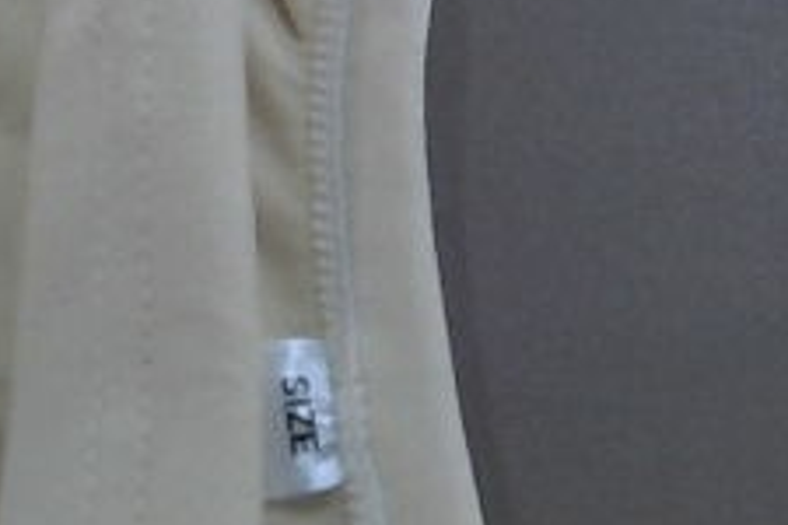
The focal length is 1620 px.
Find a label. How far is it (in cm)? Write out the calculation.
Pixel: (299, 379)
Opposite edges: (304, 341), (304, 495)
Apparent size = 495 - 341 = 154 px
Physical size ~ 1.9 cm
Depth = focal length * physical size / apparent size = 1620 * 1.9 / 154 = 20.0 cm
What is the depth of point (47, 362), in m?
0.190
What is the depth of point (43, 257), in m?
0.196
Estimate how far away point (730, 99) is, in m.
0.217
